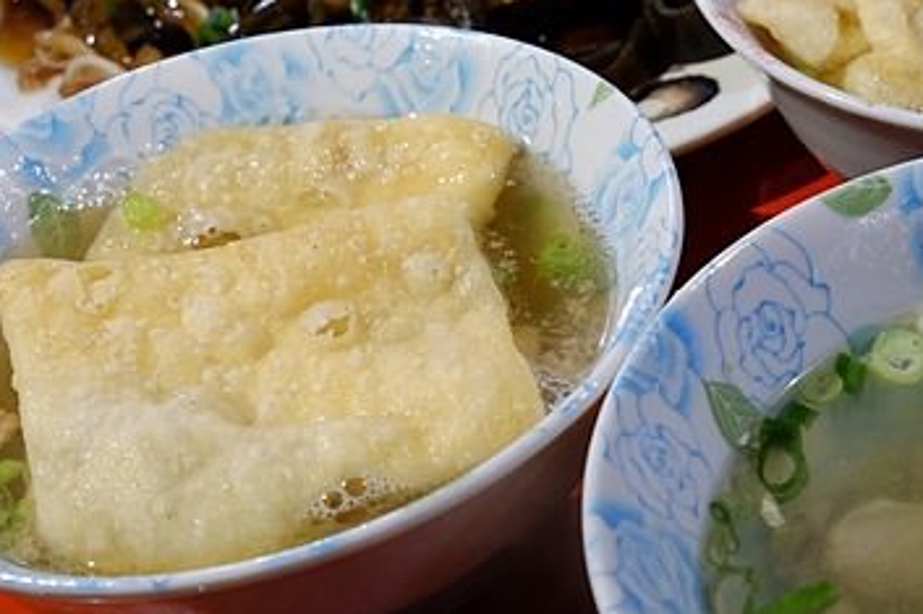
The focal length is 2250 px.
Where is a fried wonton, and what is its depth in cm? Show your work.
Location: (260, 385)
Edge pixels: (24, 432), (505, 327)
Apparent span = √((505 − 24)² + (432 − 327)²) = 492 px
Actual span ≈ 8.0 cm
Depth = focal length × actual span / apparent span = 2250 × 8.0 / 492 = 36.6 cm
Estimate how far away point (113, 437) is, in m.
0.351
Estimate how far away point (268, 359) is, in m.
0.372
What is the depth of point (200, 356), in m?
0.371
